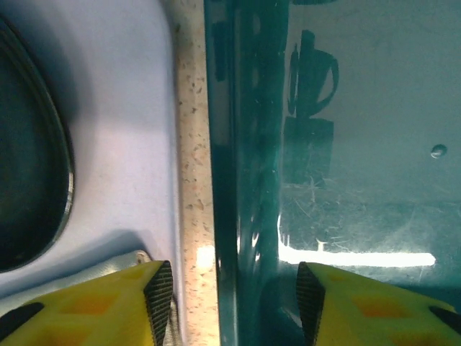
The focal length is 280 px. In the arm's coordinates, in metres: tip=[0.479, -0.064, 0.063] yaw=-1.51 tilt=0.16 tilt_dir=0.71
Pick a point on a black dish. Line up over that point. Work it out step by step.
Black dish: at (36, 158)
Going straight down, the gripper lands at: (243, 219)
Gap right in the picture ≈ -0.093 m
Gap up in the picture ≈ 0.028 m
Picture right, in the arm's axes = (cos(yaw), sin(yaw)) = (cos(-1.51), sin(-1.51)) = (0.061, -0.998)
Picture up, in the arm's axes = (-sin(yaw), cos(yaw)) = (0.998, 0.061)
Move = gap right · picture right + gap up · picture up = -0.093 · (0.061, -0.998) + 0.028 · (0.998, 0.061) = (0.022, 0.095) m
Goal = tip + move = (0.479, -0.064) + (0.022, 0.095) = (0.501, 0.031) m
Length of the move = √(0.022² + 0.095²) = 0.098 m
Lined up before the move (within 0.02 m)? 0.098 ≥ 0.02, so no
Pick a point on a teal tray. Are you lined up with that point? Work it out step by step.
Teal tray: at (335, 100)
Going straight down, the gripper lands at: (243, 219)
Gap right in the picture ≈ 0.037 m
Gap up in the picture ≈ 0.053 m
Picture right, in the arm's axes = (cos(yaw), sin(yaw)) = (cos(-1.51), sin(-1.51)) = (0.061, -0.998)
Picture up, in the arm's axes = (-sin(yaw), cos(yaw)) = (0.998, 0.061)
Move = gap right · picture right + gap up · picture up = 0.037 · (0.061, -0.998) + 0.053 · (0.998, 0.061) = (0.055, -0.034) m
Goal = tip + move = (0.479, -0.064) + (0.055, -0.034) = (0.534, -0.098) m
Length of the move = √(0.055² + (-0.034)²) = 0.065 m
Lined up (within 0.02 m)? 0.065 ≥ 0.02, so no
